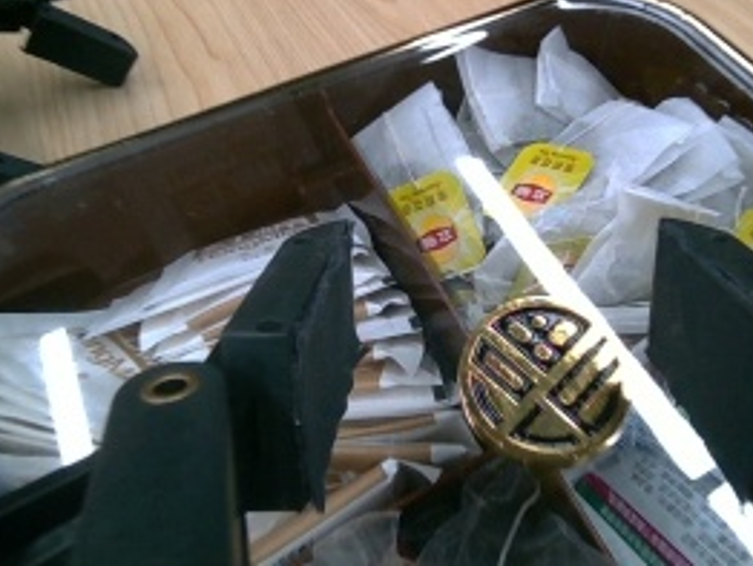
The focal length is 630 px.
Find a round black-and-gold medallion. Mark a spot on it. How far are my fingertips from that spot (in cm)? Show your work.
Where the fingertips would meet: pixel (499, 257), depth ≈ 11.2 cm
Round black-and-gold medallion: pixel (541, 392), depth ≈ 11.6 cm
Ahead = object depth − fingertip depth = 11.6 − 11.2 = 0.4 cm
Right of the fingertips ≈ 0.8 cm
Down from the fingertips ≈ 2.5 cm
Total distance = √(ahead² + right² + down²) = √(0.4² + 0.8² + 2.5²) = 2.7 cm
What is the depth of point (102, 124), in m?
0.274
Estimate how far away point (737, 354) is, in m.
0.078
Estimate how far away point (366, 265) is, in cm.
18.5
